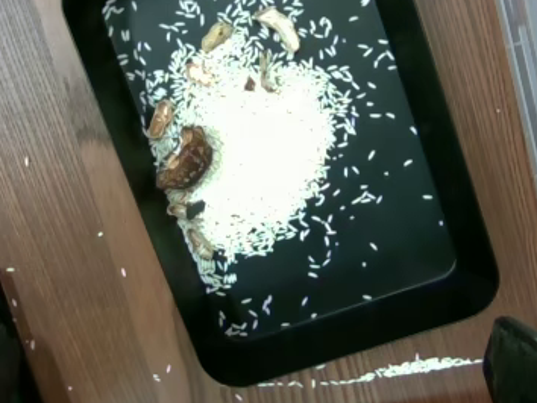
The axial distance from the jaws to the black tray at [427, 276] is 19.1 cm.
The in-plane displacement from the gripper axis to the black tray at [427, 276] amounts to 11.7 cm to the right and 13.5 cm down.
